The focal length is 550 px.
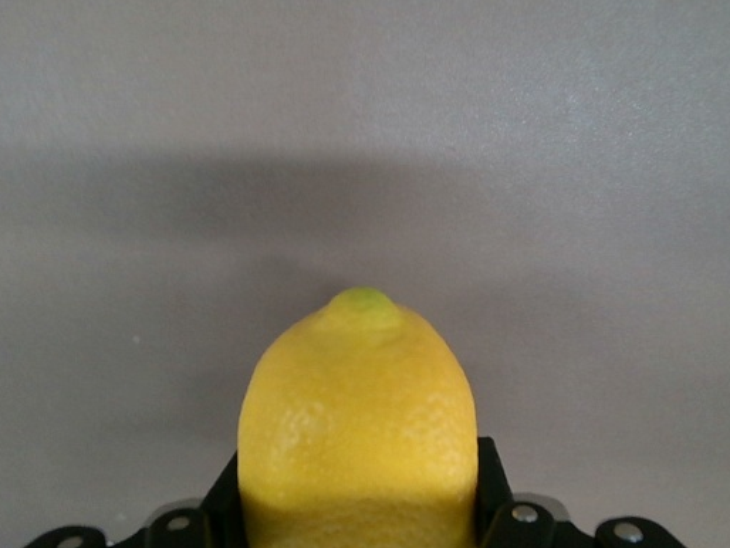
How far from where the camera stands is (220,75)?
0.200 metres

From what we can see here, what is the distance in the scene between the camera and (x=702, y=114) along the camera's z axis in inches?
7.33

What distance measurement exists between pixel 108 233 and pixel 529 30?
174mm

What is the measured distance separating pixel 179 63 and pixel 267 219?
6.4 centimetres

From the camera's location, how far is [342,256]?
0.692ft

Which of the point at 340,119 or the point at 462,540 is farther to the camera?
the point at 340,119

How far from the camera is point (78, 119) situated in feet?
0.687

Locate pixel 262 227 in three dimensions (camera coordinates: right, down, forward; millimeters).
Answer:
(-39, -18, 211)

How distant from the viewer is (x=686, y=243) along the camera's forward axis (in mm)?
197

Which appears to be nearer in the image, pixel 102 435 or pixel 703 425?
pixel 703 425

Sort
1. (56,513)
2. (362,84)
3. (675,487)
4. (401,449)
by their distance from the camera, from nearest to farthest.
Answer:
(401,449) < (362,84) < (675,487) < (56,513)

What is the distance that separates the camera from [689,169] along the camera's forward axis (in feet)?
0.626

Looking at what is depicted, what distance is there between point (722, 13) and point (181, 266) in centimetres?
21.6

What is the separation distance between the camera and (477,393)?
0.218m

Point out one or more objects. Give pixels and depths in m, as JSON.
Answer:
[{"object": "smooth oval yellow lemon", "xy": [357, 453], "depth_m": 0.115}]

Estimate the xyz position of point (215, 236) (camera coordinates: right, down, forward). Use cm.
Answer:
(-5.7, -1.4, 21.4)

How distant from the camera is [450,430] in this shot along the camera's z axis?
12.2 centimetres

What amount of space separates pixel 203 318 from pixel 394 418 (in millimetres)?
126
